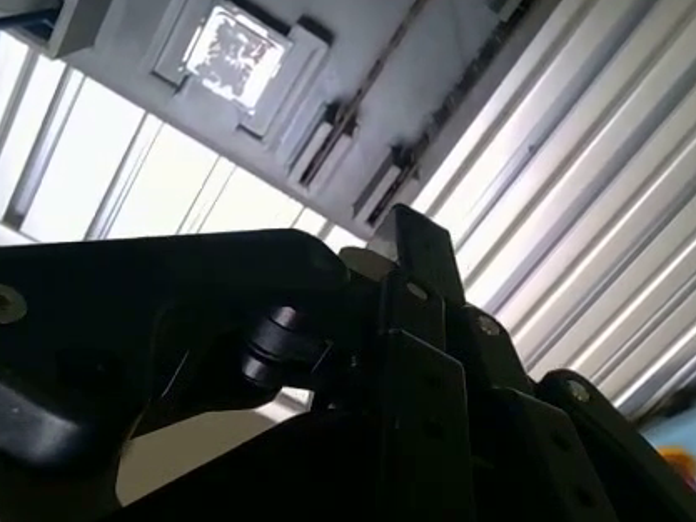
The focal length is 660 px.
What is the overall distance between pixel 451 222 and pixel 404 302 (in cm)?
23.1

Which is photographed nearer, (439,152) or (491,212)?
(439,152)

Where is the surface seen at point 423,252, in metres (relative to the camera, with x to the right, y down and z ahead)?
(0.016, -0.002, 0.137)

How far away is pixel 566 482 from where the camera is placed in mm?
79

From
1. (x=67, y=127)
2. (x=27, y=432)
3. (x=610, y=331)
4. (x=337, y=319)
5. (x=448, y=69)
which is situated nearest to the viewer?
(x=27, y=432)

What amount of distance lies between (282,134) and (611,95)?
15.3 cm

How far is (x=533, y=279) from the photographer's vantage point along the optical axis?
13.59 inches

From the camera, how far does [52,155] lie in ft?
1.087

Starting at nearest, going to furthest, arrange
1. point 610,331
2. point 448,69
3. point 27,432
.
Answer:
1. point 27,432
2. point 448,69
3. point 610,331

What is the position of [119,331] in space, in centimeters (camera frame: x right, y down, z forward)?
(-2.7, 0.8, 8.0)

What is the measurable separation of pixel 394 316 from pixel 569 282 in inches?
10.50

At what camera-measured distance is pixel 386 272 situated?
0.127 metres

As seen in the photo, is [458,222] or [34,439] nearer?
[34,439]

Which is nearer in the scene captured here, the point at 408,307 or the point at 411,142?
the point at 408,307

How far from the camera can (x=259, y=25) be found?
0.915 feet

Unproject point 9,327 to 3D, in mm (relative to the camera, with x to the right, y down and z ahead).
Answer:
(-37, 7, 74)

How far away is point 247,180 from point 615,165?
0.592 ft

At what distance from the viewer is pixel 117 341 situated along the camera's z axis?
7.9 cm

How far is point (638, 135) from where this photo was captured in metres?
0.307

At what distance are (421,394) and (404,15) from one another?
0.231 m

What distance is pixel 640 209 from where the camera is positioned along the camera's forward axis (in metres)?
0.323

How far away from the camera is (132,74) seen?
0.990 ft

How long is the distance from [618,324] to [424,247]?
255 millimetres
